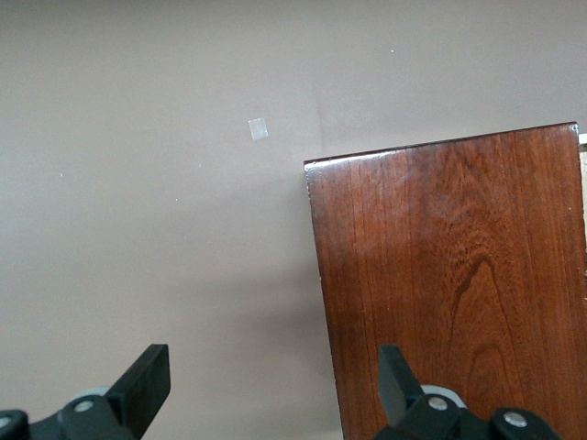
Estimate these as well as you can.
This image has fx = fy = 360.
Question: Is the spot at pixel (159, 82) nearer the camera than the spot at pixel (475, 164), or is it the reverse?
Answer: The spot at pixel (475, 164).

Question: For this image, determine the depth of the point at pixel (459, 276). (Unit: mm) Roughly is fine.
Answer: 341 millimeters.

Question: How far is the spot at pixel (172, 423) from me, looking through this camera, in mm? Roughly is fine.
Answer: 582 millimeters.

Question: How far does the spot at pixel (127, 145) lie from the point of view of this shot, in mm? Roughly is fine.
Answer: 545 millimeters.

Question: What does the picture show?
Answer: A glossy reddish-brown wooden panel sits against a plain greyish-beige surface, with two black gripper fingers at the bottom of the view.

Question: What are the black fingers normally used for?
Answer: Gripping and holding objects.

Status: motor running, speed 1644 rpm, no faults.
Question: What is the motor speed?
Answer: The motor speed is 1644 rpm.

